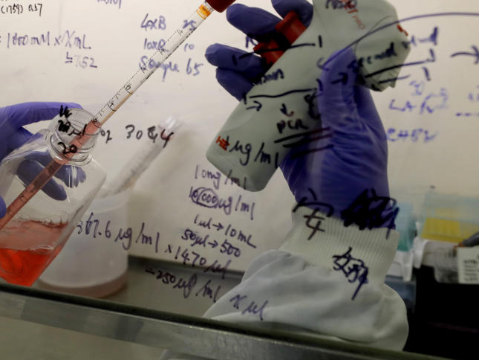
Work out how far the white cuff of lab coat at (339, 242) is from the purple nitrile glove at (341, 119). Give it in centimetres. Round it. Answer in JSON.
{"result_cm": 8}
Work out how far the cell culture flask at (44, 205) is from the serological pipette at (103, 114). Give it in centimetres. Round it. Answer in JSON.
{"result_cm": 9}
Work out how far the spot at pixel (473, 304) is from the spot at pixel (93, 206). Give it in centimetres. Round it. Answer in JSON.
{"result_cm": 29}
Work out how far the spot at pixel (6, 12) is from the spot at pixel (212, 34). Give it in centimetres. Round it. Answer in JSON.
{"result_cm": 18}
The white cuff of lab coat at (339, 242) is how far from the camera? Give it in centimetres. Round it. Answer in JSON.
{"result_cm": 33}
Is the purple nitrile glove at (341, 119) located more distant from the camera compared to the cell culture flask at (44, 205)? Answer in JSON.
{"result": false}
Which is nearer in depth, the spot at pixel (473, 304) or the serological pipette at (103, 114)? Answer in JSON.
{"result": "spot at pixel (473, 304)"}
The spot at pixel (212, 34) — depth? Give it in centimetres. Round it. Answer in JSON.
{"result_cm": 43}
